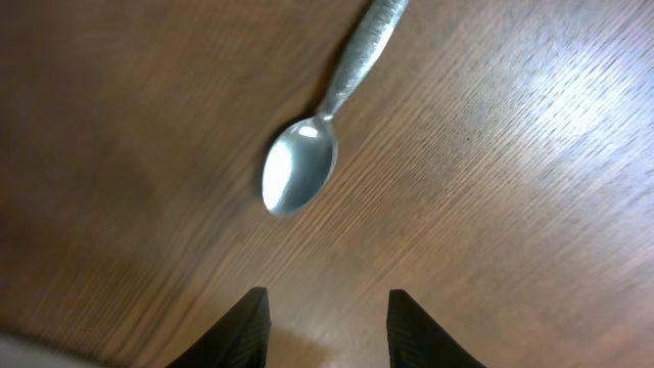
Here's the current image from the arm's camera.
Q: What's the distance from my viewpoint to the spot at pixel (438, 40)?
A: roughly 13.2cm
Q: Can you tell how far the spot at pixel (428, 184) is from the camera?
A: roughly 15.8cm
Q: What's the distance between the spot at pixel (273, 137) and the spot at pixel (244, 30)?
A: roughly 4.4cm
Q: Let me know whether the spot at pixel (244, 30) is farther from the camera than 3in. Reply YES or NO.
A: YES
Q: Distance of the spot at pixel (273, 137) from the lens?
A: roughly 14.5cm
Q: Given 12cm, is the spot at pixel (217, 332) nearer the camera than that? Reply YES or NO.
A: YES
